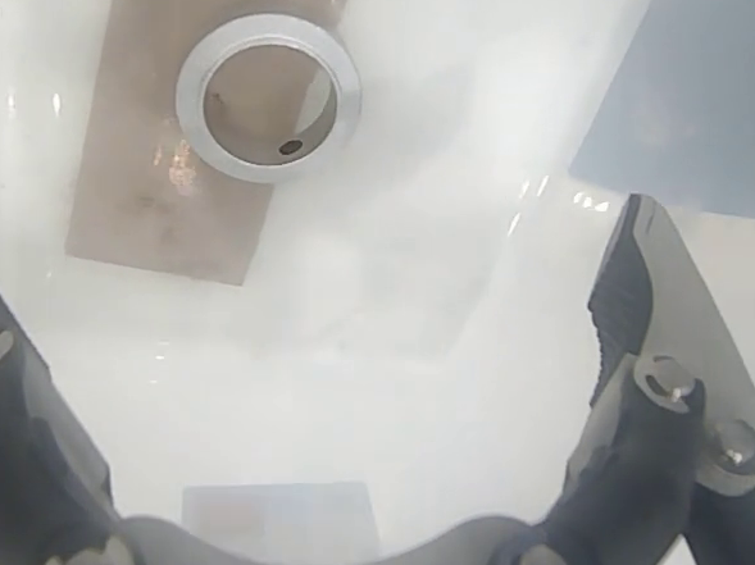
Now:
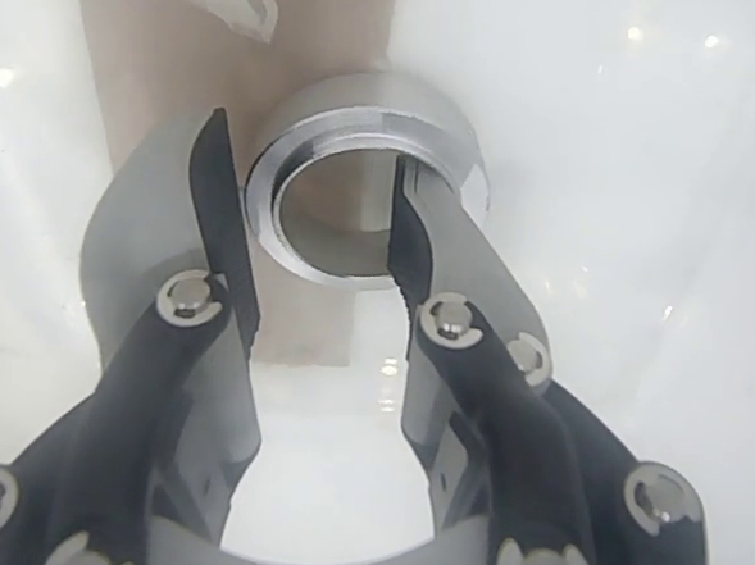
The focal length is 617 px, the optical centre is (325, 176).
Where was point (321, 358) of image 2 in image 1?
[222, 274]
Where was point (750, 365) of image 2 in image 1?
[540, 314]
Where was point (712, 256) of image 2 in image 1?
[525, 213]
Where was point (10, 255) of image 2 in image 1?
out of view
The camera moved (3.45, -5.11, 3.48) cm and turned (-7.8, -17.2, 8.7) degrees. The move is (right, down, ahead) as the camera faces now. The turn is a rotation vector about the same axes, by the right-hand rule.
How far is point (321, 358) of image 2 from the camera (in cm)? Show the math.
Same point in image 1: (222, 274)
Lens distortion: small
With the camera's turn undone = (222, 274) rotated by (7.8, 17.2, -8.7) degrees = (418, 189)
Disparity in y = 189 - 358 = -169 px
Pixels from centre = 189 - 176 = 13 px
Depth = (focal length × move down - pixels from centre × move ahead) / disparity = (617 × (-5.11) - 13 × 3.48) / (-169) = (-3152.87 - 45.24) / (-169) = -3198.11 / (-169) = 18.9 cm
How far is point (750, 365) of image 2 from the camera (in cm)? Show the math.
Same point in image 1: (540, 314)
Lens distortion: too large to triangulate
Estimated depth ≈ 17.7 cm
